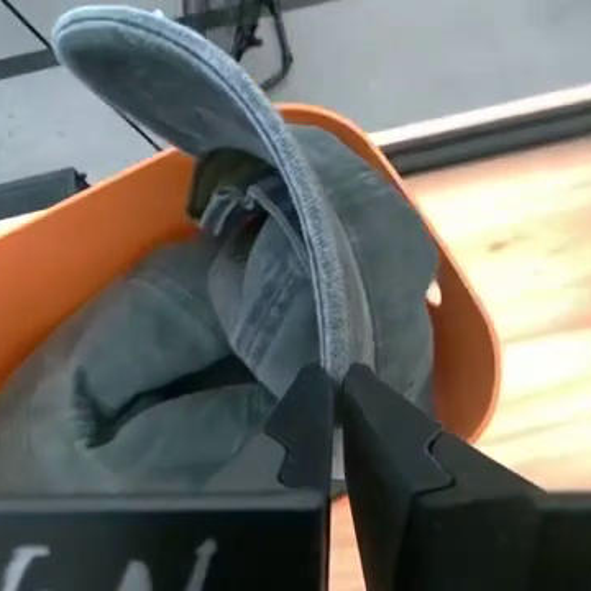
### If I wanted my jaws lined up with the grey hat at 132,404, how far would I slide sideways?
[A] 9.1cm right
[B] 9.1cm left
[B] 9.1cm left

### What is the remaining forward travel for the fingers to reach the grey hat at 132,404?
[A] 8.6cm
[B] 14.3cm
[B] 14.3cm

